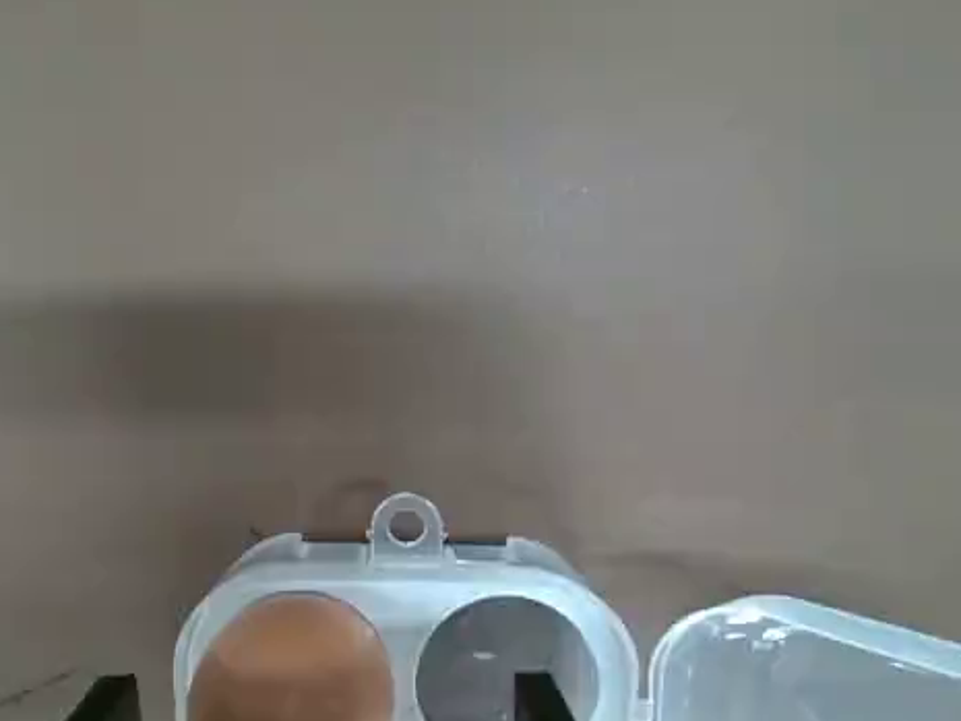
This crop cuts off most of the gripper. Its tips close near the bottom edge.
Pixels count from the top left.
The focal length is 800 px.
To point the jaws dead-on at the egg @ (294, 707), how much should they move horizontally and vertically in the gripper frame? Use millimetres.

left: 8 millimetres, then down: 3 millimetres

